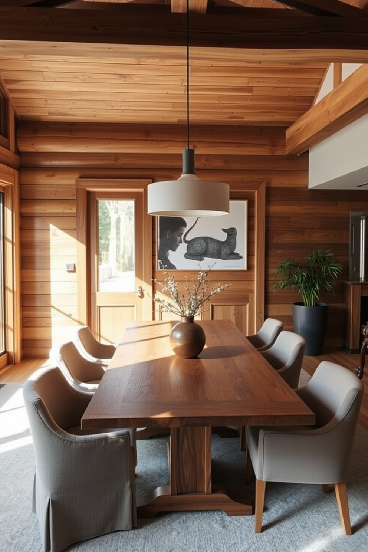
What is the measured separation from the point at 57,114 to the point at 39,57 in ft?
2.53

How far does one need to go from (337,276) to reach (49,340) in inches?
146

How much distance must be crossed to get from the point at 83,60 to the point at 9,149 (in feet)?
4.44

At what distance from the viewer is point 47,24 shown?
2.84 metres

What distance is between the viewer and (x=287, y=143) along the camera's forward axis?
17.6 feet

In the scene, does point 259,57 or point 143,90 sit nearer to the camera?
point 259,57

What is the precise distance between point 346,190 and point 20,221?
413 cm

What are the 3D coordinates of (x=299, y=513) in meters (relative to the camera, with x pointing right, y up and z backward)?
(0.62, -1.28, -2.37)

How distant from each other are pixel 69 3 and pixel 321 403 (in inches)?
120

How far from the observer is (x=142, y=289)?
550 cm

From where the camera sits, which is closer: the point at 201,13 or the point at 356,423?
the point at 356,423

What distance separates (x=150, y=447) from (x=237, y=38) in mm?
2903

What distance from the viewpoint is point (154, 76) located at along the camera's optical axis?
4.66m

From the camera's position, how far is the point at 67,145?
5.27m

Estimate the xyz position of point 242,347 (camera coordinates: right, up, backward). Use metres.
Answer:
(0.42, -0.51, -3.16)

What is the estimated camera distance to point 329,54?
3.02 meters

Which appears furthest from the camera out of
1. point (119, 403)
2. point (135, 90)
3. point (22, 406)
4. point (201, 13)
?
point (135, 90)

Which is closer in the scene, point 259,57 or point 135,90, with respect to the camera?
point 259,57

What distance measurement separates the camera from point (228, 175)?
551 centimetres

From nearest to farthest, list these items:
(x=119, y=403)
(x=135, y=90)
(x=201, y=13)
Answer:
(x=119, y=403) < (x=201, y=13) < (x=135, y=90)

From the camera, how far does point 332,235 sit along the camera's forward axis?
18.7 ft

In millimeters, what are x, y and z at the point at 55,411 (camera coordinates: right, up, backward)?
(-699, -737, -2385)

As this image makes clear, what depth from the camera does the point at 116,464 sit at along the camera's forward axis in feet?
6.91
